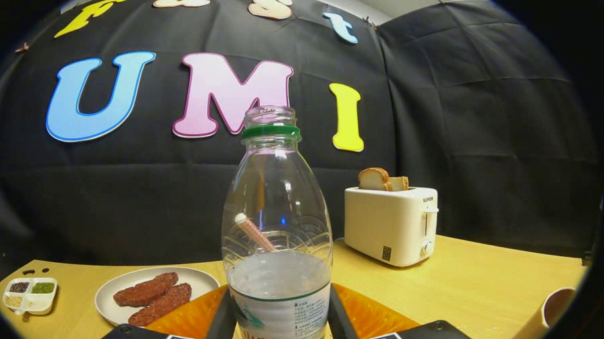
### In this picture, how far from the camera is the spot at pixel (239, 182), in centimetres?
approximately 10.4 cm

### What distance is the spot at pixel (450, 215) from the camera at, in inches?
approximately 30.5 in

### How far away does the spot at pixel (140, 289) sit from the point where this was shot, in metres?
approximately 0.234 m

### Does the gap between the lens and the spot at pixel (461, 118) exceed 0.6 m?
yes

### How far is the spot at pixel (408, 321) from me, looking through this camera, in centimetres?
approximately 7.4 cm

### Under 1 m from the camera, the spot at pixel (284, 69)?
yes

